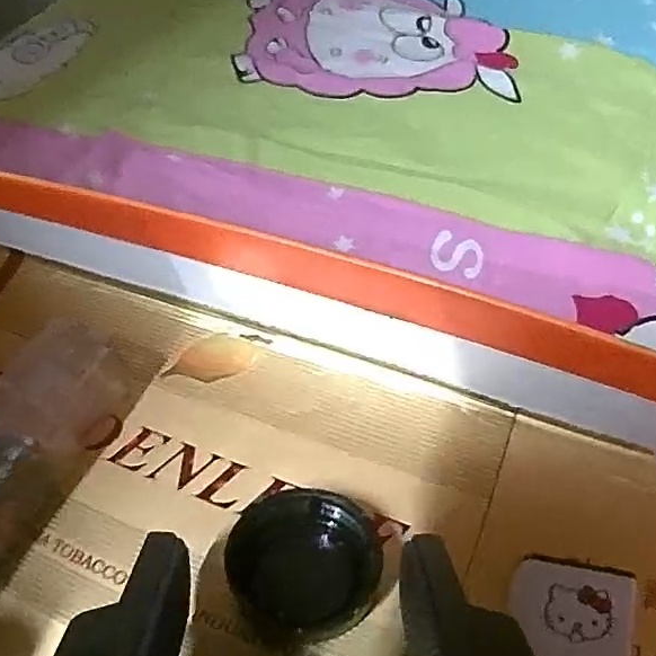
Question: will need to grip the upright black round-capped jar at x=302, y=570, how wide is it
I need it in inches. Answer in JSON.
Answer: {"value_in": 1.2}

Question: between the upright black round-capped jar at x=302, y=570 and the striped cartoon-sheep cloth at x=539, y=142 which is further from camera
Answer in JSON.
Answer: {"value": "striped cartoon-sheep cloth"}

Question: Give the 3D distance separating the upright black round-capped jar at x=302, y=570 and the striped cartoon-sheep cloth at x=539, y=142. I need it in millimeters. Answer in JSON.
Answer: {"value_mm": 166}

